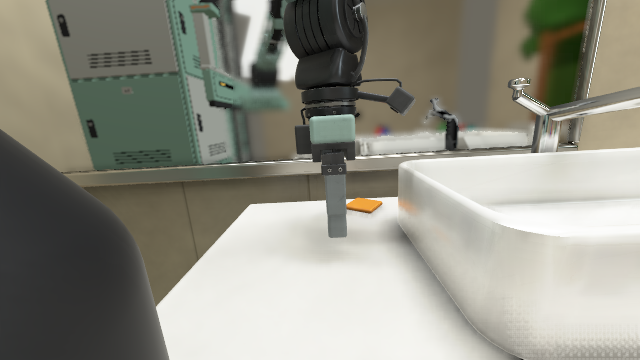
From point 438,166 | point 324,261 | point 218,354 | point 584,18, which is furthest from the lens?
point 584,18

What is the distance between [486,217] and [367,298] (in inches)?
4.54

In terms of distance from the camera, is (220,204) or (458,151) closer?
(458,151)

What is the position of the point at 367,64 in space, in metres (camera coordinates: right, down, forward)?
(0.093, -0.227, 0.468)

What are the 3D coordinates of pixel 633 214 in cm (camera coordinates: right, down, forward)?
(40.4, 4.4, 30.7)

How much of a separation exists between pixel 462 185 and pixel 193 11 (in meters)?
0.57

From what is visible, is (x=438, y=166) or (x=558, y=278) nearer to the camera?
(x=558, y=278)

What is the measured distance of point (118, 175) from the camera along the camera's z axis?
523mm

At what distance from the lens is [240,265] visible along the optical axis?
0.27m

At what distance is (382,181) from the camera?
0.56 meters

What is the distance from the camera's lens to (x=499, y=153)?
0.49m

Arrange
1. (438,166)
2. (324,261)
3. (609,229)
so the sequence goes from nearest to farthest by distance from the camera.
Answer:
(609,229), (324,261), (438,166)

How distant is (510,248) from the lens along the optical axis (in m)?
0.14

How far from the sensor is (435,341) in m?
0.16

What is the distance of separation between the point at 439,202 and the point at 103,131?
65.8cm

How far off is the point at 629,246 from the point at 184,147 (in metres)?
0.61

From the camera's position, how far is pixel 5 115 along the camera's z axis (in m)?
0.51

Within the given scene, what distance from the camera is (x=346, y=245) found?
294mm

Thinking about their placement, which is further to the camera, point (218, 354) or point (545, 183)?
point (545, 183)

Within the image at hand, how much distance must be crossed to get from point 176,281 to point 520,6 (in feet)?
3.20

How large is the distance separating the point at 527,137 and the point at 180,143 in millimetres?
732

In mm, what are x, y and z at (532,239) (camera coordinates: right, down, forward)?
(116, 32, 129)

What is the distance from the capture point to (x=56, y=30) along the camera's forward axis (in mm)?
467
